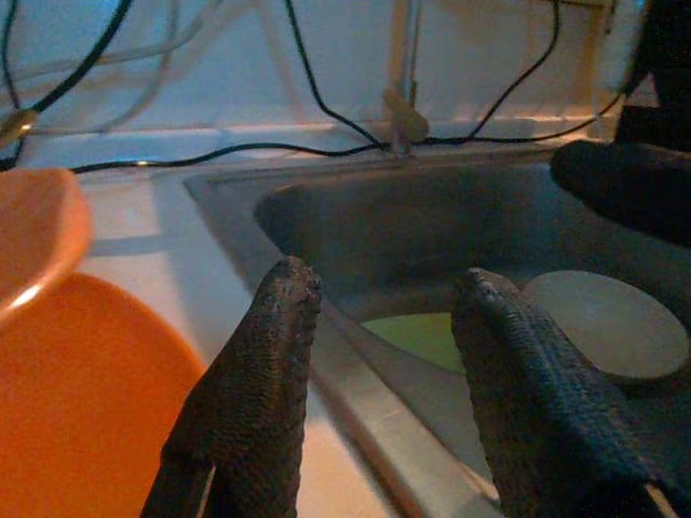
The scene depth at the point at (x=296, y=354) is 73 millimetres.
The distance from the camera to the point at (x=544, y=410) comes out to 61 millimetres.
The range from the camera to the point at (x=203, y=161) is 476 millimetres.
